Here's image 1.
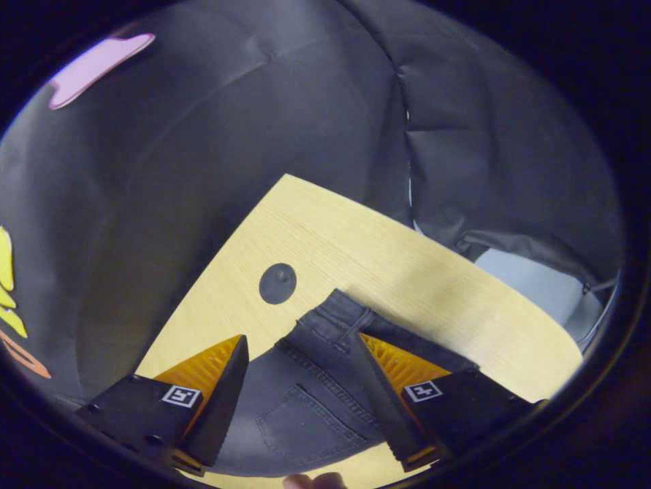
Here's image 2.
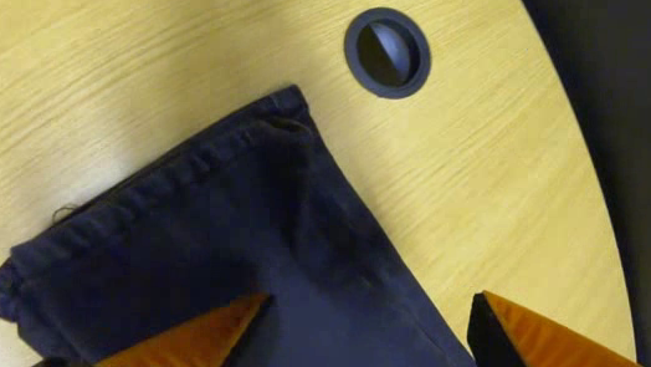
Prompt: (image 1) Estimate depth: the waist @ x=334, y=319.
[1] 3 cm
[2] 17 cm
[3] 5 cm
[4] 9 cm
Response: 2

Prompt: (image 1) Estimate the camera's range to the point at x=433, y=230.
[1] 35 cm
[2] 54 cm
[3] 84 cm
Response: 3

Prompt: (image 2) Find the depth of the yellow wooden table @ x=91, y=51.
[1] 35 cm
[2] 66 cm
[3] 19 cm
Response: 3

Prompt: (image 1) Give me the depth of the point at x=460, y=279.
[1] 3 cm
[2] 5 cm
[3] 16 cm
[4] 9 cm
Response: 3

